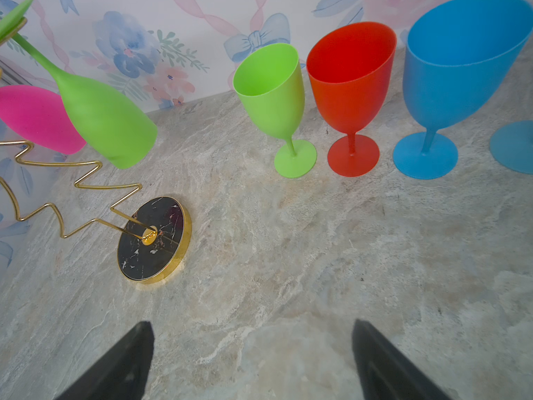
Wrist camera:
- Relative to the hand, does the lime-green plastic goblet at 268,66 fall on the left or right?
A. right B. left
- A
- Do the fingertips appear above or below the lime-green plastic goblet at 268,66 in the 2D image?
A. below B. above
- A
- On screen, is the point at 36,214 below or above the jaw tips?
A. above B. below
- A
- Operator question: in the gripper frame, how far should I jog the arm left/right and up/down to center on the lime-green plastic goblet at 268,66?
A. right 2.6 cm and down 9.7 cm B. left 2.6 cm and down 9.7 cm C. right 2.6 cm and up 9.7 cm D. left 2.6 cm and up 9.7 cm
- C
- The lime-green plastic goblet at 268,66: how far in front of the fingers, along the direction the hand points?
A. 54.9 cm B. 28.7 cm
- B
